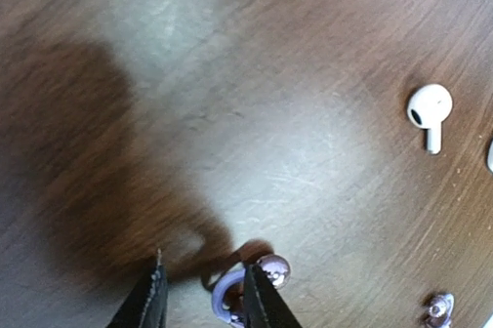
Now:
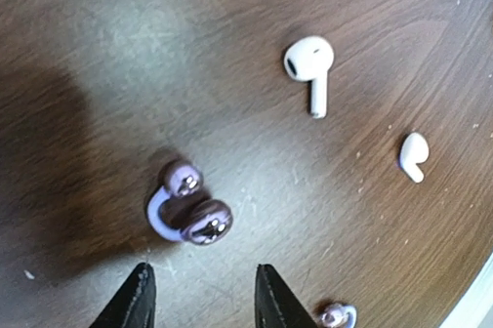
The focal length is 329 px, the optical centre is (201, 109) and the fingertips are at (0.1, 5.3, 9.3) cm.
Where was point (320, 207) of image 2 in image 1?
[430, 226]
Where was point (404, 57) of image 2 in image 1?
[489, 66]
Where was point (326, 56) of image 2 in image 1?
[446, 105]
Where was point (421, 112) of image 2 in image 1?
out of view
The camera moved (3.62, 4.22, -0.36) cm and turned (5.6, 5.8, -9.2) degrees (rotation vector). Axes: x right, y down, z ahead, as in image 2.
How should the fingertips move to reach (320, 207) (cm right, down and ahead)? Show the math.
Match in image 1: (430, 226)
Lens distortion: too large to triangulate
Depth ≈ 13.6 cm
Right of the camera ≈ 5.3 cm
Down from the camera ≈ 4.4 cm
From the fingertips = (right, down, depth) − fingertips = (5.3, 4.4, 13.6) − (0.1, 5.3, 9.3) = (5.2, -0.9, 4.3) cm
Between the fingers? no
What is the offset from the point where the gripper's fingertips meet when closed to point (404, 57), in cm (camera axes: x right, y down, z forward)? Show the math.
Match in image 1: (489, 66)
Lens distortion: too large to triangulate
Depth ≈ 14.9 cm
Right of the camera ≈ 10.7 cm
Down from the camera ≈ -2.8 cm
From the fingertips = (right, down, depth) − fingertips = (10.7, -2.8, 14.9) − (0.1, 5.3, 9.3) = (10.6, -8.1, 5.6) cm
Between the fingers? no
